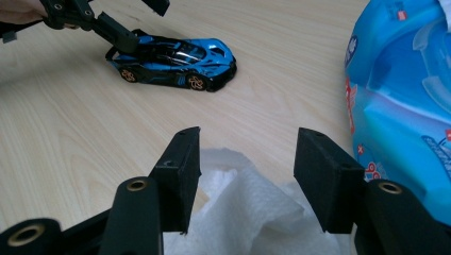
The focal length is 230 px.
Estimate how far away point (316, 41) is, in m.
0.283
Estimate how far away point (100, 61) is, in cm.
32.6
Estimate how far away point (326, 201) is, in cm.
7.5
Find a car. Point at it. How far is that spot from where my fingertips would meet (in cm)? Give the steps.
Where the fingertips would meet: pixel (243, 145), depth ≈ 11.2 cm
Car: pixel (191, 64), depth ≈ 24.9 cm
Forward = object depth − fingertip depth = 24.9 − 11.2 = 13.7 cm
Right of the fingertips ≈ -4.4 cm
Down from the fingertips ≈ -7.7 cm
Straight-line distance = √(forward² + right² + down²) = √(13.7² + (-4.4)² + (-7.7)²) = 16.3 cm
